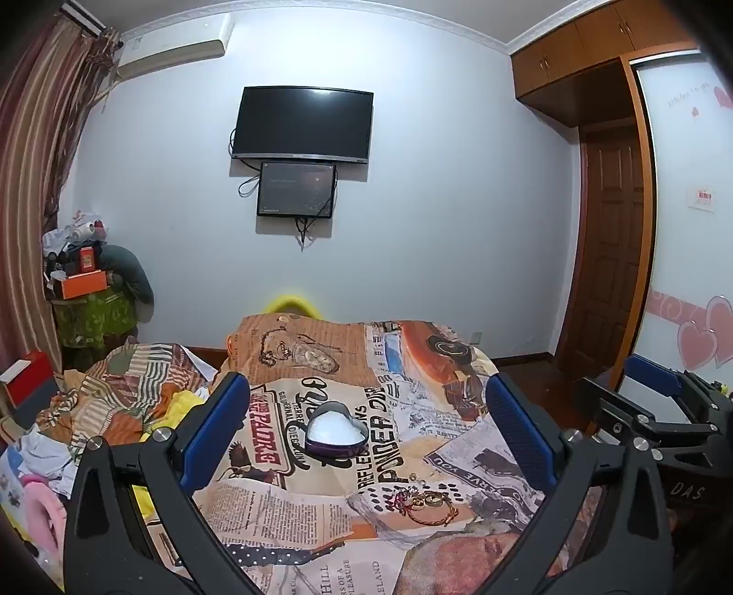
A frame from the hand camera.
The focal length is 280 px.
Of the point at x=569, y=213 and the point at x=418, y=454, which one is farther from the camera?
the point at x=569, y=213

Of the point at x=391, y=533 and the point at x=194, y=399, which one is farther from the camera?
the point at x=194, y=399

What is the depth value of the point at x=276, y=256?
148 centimeters

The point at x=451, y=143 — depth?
150 centimeters

